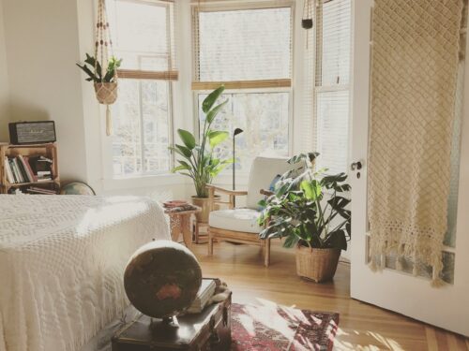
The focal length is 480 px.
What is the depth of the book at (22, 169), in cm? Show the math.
Endpoints: (19, 156), (27, 182)
Actual span ≈ 23.5 cm
Apparent span = sqrt((27 - 19)^2 + (182 - 156)^2) = 27 px
Distance from the camera = focal length * actual span / apparent span = 480 * 23.5 / 27 = 417.8 cm
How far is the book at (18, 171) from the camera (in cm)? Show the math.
Endpoints: (14, 158), (23, 182)
Actual span ≈ 22.1 cm
Apparent span = sqrt((23 - 14)^2 + (182 - 158)^2) = 26 px
Distance from the camera = focal length * actual span / apparent span = 480 * 22.1 / 26 = 408.0 cm
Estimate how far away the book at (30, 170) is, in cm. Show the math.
Endpoints: (22, 156), (34, 181)
Actual span ≈ 24.5 cm
Apparent span = sqrt((34 - 22)^2 + (181 - 156)^2) = 28 px
Distance from the camera = focal length * actual span / apparent span = 480 * 24.5 / 28 = 420.0 cm
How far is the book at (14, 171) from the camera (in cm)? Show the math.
Endpoints: (12, 157), (16, 183)
Actual span ≈ 22.5 cm
Apparent span = sqrt((16 - 12)^2 + (183 - 157)^2) = 26 px
Distance from the camera = focal length * actual span / apparent span = 480 * 22.5 / 26 = 415.4 cm
